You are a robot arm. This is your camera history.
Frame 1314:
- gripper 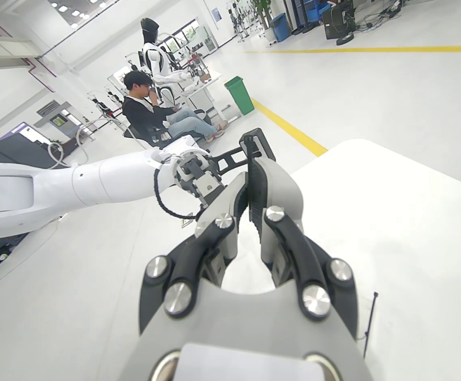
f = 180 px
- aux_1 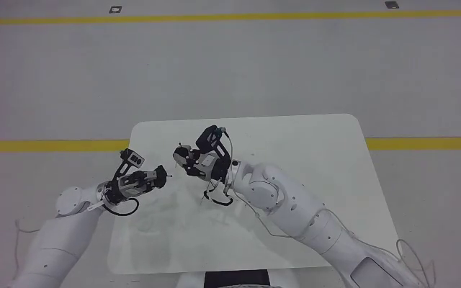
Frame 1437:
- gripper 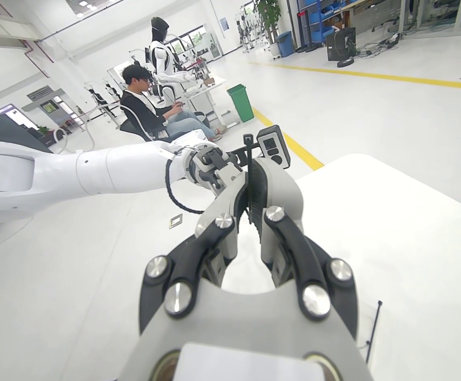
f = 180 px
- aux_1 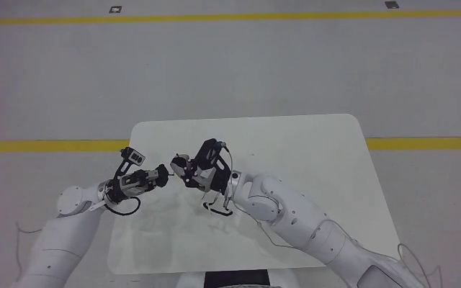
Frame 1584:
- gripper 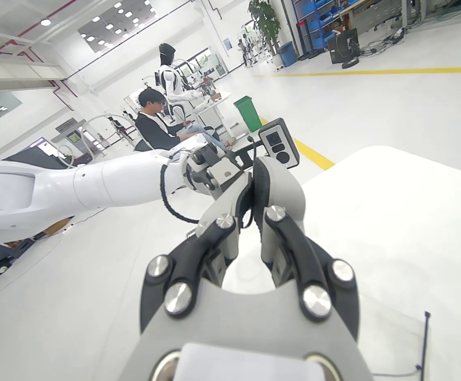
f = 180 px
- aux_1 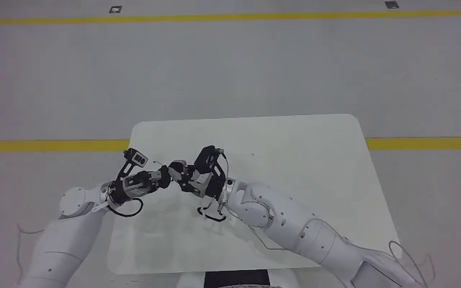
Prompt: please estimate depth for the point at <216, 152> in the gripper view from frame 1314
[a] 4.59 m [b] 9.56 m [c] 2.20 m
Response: c

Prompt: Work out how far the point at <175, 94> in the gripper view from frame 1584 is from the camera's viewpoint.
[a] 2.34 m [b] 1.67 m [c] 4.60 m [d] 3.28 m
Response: a

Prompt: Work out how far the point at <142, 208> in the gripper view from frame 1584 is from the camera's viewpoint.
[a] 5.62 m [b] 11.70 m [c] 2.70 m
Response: c

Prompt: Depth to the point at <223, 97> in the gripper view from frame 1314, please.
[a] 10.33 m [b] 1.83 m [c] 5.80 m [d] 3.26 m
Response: d

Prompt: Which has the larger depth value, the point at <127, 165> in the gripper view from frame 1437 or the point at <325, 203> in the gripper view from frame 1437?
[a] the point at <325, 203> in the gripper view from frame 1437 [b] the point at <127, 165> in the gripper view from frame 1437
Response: a

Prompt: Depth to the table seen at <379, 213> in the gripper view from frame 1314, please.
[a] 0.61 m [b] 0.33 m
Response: b

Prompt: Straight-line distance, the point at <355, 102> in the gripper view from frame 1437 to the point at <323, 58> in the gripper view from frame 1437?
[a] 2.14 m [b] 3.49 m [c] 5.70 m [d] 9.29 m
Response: a

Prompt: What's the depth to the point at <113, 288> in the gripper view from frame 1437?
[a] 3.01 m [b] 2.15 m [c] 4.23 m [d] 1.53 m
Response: d

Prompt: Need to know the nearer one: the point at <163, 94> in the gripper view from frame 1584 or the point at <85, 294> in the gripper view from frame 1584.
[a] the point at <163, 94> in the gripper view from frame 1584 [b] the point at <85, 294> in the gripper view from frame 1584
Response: b

